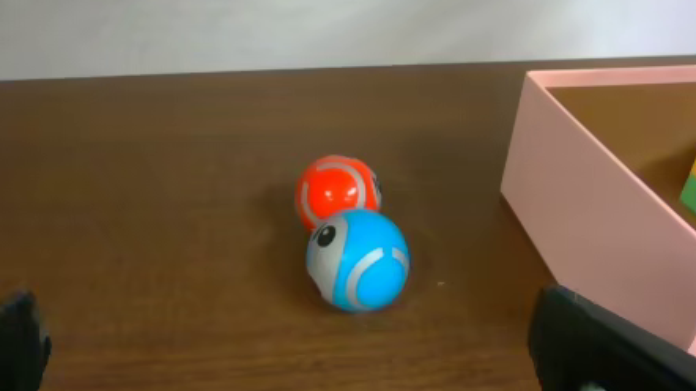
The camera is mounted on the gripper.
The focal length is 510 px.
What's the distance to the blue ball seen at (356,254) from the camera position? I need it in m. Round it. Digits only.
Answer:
0.28
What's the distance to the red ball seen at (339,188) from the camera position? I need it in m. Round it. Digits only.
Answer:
0.33
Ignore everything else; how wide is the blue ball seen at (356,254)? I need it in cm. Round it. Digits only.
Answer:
6
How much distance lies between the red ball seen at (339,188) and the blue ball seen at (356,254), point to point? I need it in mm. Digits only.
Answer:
61
